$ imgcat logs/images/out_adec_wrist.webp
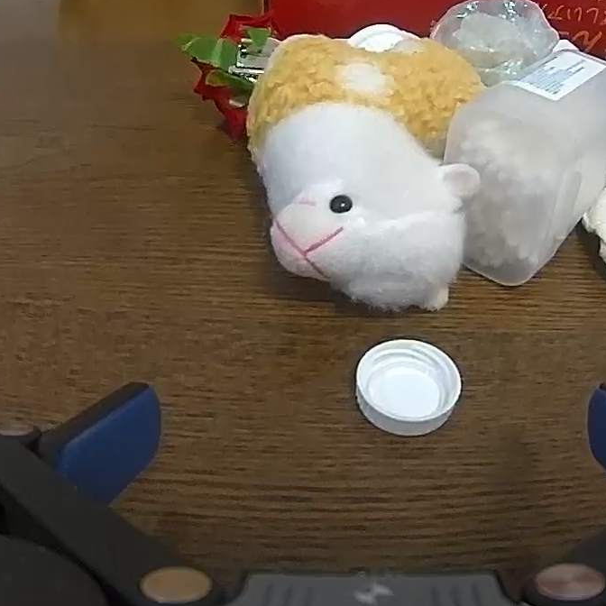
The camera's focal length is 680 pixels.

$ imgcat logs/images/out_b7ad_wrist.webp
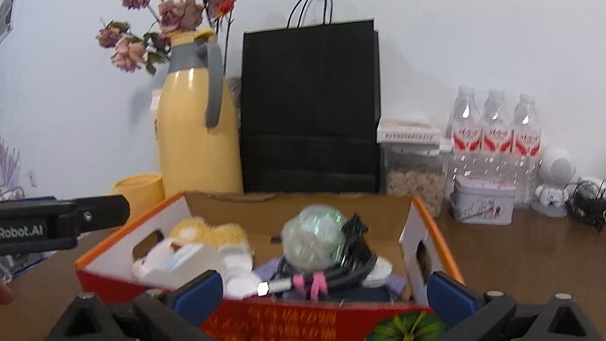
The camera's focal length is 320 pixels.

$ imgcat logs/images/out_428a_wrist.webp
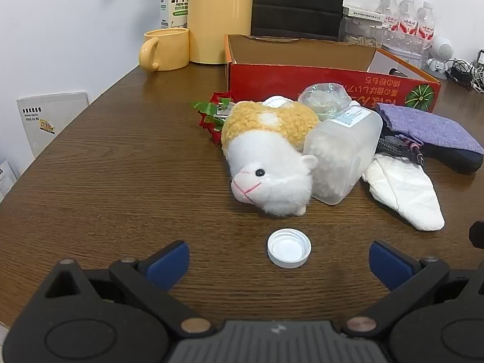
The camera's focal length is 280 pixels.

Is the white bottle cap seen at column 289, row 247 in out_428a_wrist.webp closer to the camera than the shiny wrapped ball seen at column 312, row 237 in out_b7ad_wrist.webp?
Yes
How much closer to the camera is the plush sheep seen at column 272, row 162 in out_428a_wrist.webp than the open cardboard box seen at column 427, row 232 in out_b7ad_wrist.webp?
10.2 cm
